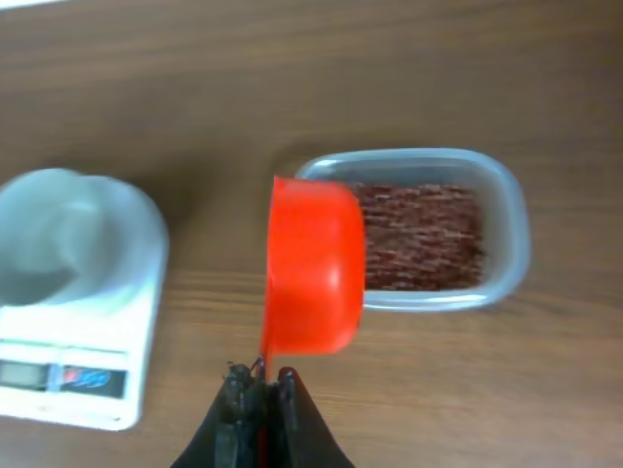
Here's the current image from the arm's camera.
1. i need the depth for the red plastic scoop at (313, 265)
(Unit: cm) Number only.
9.7
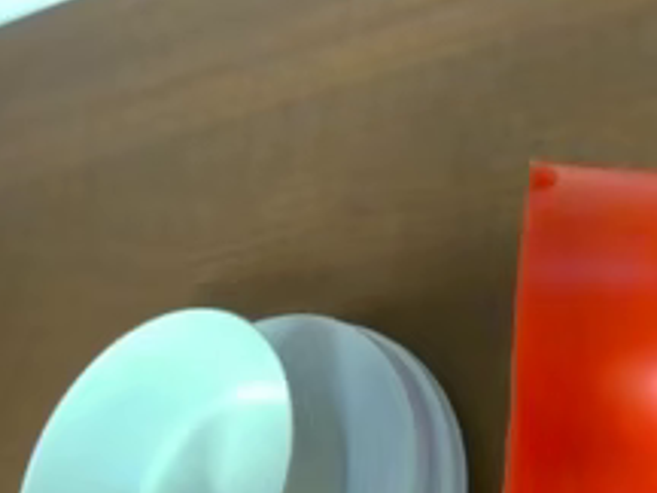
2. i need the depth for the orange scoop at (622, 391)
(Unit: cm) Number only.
9.2
